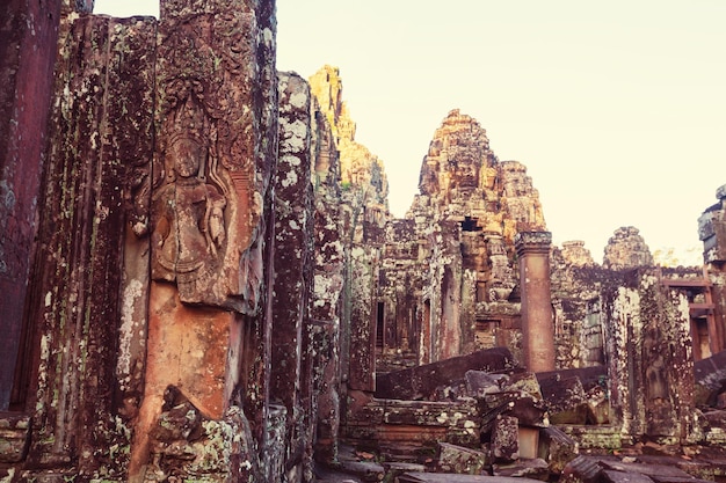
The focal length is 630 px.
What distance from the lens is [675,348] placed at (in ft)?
32.4

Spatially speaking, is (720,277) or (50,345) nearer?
(50,345)

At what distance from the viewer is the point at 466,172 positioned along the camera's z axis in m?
27.4

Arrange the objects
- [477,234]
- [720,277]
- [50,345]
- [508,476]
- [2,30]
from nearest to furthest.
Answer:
[50,345]
[2,30]
[508,476]
[720,277]
[477,234]

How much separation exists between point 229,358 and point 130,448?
0.74 meters

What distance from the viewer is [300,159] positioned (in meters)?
5.82

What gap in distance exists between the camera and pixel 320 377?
294 inches

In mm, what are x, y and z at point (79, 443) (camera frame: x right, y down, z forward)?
(-1637, 1165, 3633)

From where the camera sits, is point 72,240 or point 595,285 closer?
point 72,240

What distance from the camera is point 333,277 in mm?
8328

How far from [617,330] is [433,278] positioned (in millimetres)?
9102

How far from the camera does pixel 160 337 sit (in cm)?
373

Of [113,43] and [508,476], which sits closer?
[113,43]

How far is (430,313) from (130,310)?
15.7m

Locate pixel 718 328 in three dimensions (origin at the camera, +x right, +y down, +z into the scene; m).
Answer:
(11.17, 2.73, 19.78)

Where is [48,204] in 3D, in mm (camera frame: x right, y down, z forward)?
(-1945, -229, 3887)

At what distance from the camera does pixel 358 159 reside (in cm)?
5550

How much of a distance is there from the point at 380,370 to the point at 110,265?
657 inches

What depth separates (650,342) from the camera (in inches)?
393

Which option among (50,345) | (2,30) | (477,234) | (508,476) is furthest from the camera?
(477,234)

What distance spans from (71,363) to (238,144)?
1.62m

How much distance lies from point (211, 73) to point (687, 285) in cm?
2028

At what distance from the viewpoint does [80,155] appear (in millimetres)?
3965
